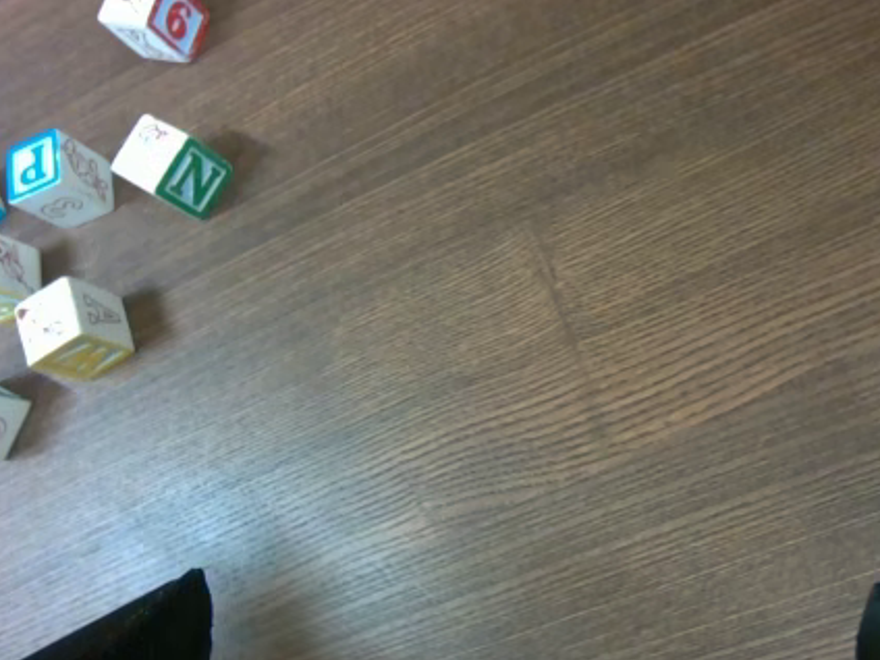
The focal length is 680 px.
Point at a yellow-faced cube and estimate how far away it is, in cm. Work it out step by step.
Location: (73, 326)
Edges: (58, 279), (88, 378)
Span in the image = √((88 - 58)² + (378 - 279)²) = 103 px
Physical span ≈ 4.5 cm
Depth = focal length · physical span / span in the image = 680 · 4.5 / 103 = 29.7 cm
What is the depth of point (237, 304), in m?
0.297
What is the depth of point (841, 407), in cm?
22.5
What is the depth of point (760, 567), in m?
0.221
